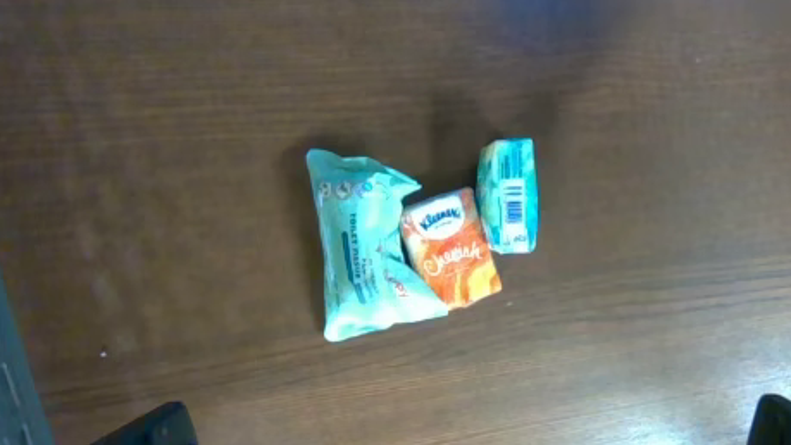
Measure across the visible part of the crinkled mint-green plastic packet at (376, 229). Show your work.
Physical size ≈ 11.1 cm
Edge pixels: (369, 158), (386, 327)
Size in the image = √((386 − 369)² + (327 − 158)²) = 170 px
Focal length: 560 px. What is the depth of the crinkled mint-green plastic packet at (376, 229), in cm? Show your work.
Depth = focal length × physical size ÷ size in the image = 560 × 11.1 ÷ 170 = 36.6 cm
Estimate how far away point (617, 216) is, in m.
0.434
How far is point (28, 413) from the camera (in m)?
0.337
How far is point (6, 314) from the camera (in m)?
0.342
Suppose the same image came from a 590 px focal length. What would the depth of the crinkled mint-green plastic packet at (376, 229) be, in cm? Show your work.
Depth = focal length × physical size ÷ size in the image = 590 × 11.1 ÷ 170 = 38.5 cm
